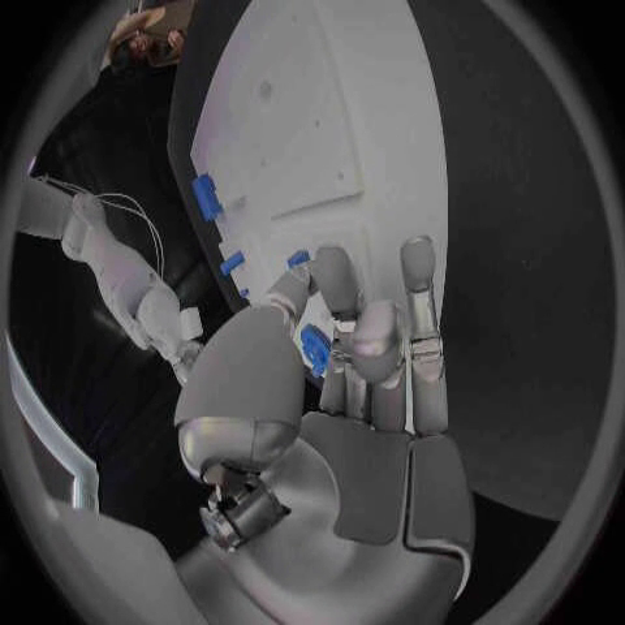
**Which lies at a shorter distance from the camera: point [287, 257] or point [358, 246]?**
point [358, 246]

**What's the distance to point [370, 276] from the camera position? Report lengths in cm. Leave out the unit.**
13.0

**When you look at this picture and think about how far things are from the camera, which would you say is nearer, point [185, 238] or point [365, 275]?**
point [365, 275]

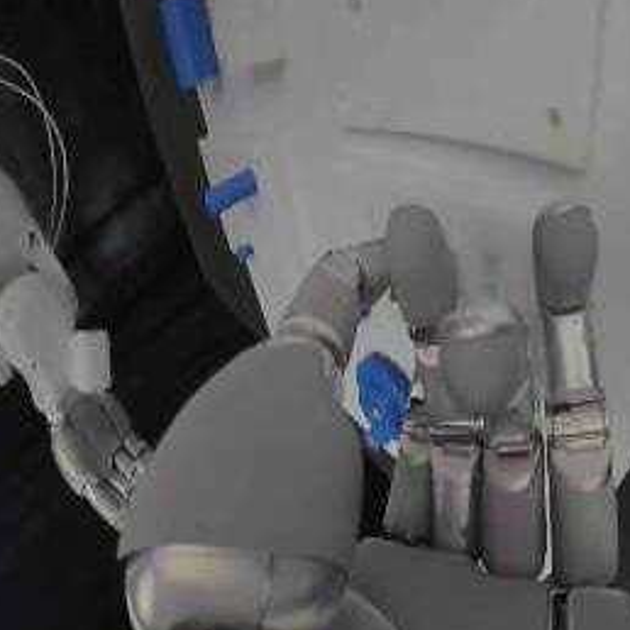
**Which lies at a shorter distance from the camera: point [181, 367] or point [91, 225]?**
point [91, 225]

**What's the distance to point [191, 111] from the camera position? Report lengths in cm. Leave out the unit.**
34.0

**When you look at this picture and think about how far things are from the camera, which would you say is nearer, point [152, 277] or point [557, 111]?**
point [557, 111]

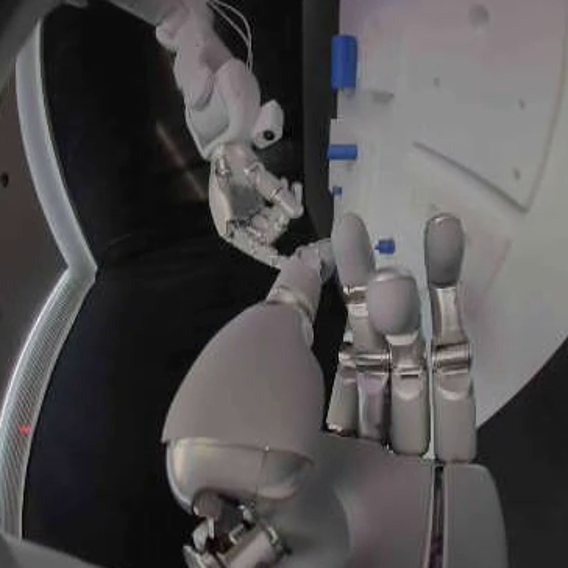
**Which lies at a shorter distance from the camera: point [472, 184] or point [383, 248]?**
point [472, 184]

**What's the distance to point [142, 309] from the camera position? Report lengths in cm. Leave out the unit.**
107.0

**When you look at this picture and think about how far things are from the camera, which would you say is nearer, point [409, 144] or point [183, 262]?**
point [409, 144]

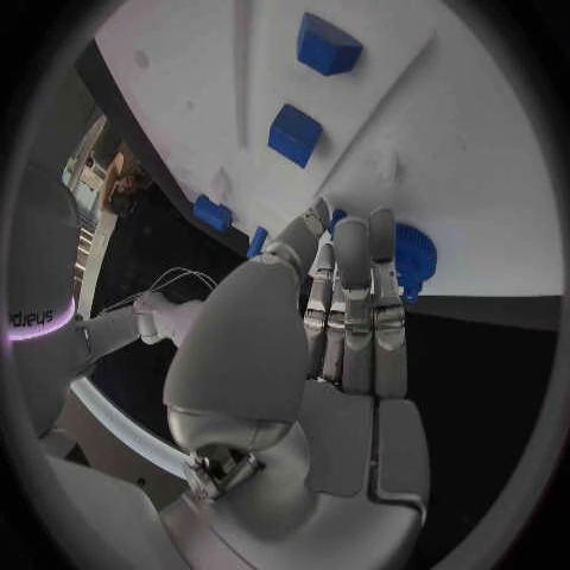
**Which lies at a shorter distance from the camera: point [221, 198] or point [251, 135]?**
point [251, 135]

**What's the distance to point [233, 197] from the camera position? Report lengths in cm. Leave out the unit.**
19.6

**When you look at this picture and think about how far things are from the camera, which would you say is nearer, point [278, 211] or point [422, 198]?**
point [422, 198]

